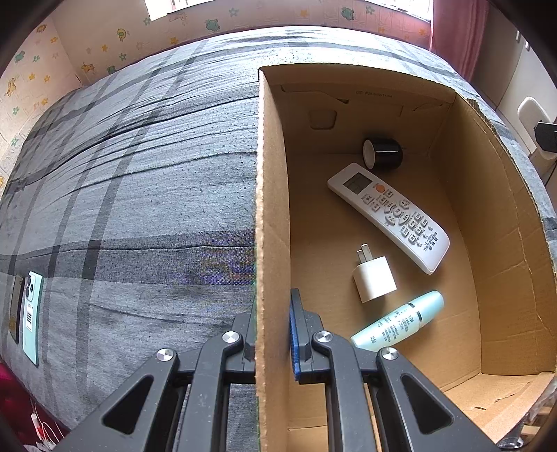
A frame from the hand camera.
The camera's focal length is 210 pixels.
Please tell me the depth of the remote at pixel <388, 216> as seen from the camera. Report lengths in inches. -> 6.8
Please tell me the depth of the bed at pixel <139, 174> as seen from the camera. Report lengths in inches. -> 10.0
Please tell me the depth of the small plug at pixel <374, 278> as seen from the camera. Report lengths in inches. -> 5.9
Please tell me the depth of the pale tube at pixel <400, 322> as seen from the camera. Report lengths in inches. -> 5.2
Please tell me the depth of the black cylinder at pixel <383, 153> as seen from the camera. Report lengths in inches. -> 7.6
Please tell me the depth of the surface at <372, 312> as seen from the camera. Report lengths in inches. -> 6.4
